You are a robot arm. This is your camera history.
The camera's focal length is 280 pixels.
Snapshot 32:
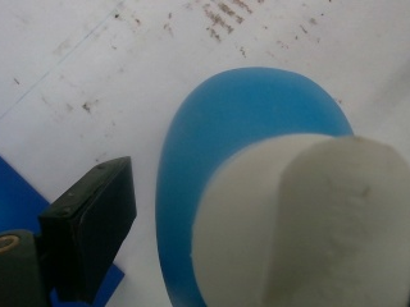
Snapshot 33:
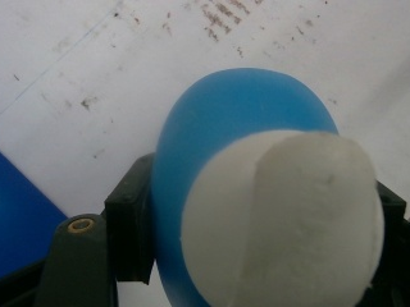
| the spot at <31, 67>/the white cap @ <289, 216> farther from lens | spot at <31, 67> |
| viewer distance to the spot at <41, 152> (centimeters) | 22.7 |
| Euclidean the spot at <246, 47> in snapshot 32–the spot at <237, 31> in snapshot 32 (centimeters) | 1.5 |
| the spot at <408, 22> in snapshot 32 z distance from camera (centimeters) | 22.2 |
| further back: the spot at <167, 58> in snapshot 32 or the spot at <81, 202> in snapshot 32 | spot at <167, 58> in snapshot 32 |
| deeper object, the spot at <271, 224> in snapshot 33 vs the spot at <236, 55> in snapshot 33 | spot at <236, 55> in snapshot 33 |
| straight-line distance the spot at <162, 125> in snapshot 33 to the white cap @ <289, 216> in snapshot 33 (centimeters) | 18.4 |
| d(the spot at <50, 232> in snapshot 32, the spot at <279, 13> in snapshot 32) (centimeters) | 22.5 |
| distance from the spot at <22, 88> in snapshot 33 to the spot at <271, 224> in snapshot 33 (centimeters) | 24.2 |
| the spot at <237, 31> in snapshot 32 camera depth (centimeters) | 22.2 |
